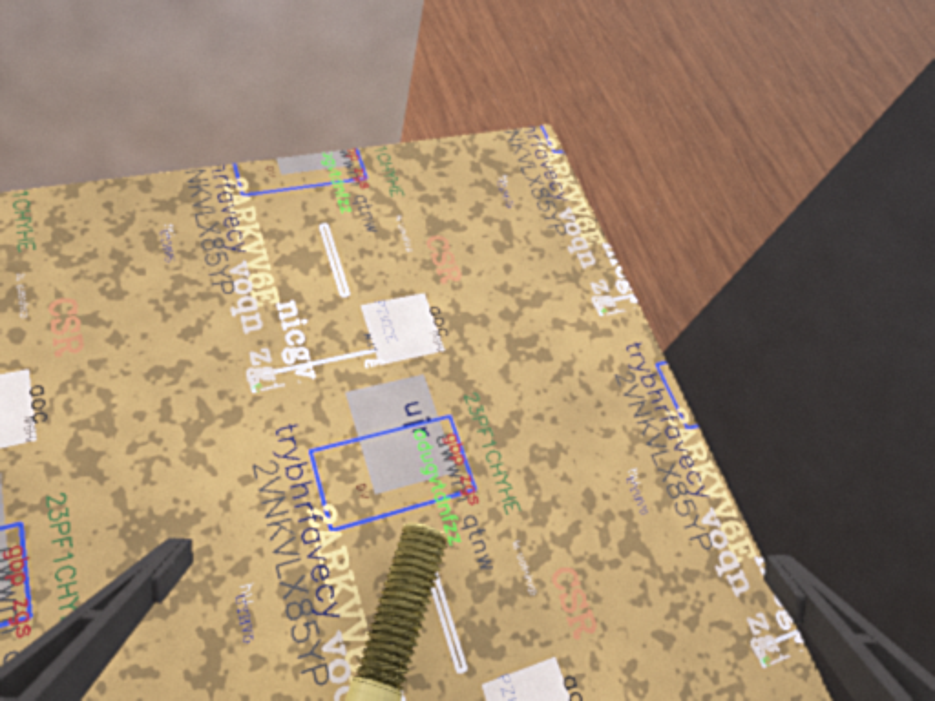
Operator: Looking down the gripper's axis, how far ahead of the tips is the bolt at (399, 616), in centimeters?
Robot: Around 12.1 cm
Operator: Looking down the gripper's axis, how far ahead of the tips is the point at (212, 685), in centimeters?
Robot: Around 12.0 cm
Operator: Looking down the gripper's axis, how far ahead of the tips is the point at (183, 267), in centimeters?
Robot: Around 23.1 cm
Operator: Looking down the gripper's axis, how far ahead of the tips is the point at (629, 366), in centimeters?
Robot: Around 25.0 cm
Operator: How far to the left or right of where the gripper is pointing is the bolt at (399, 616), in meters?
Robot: Left by 0.030 m
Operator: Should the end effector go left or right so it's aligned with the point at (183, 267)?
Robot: Left
